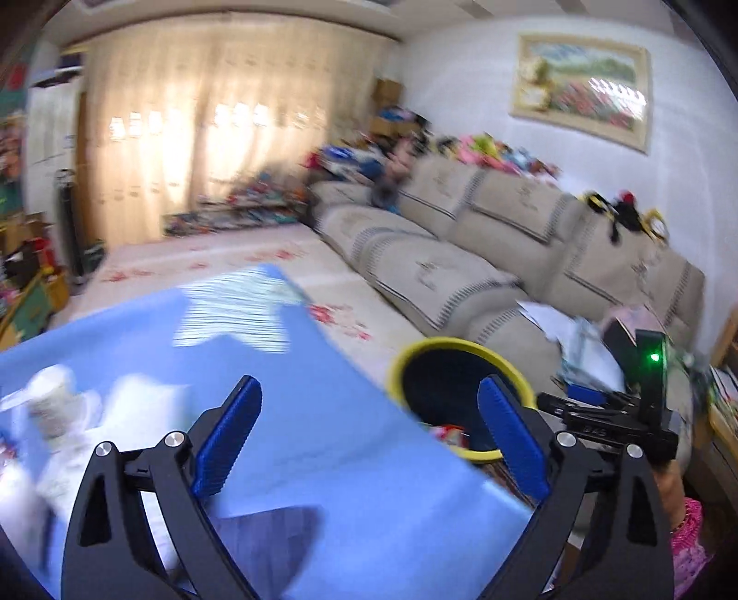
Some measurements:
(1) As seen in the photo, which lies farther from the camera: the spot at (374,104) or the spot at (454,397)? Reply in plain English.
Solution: Farther: the spot at (374,104)
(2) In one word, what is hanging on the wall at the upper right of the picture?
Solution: Painting
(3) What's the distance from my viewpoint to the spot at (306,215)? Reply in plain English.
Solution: 7.9ft, roughly.
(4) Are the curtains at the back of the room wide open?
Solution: No, the curtains are drawn closed.
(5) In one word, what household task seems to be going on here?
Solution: Tidying
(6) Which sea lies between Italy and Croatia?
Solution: The Adriatic Sea
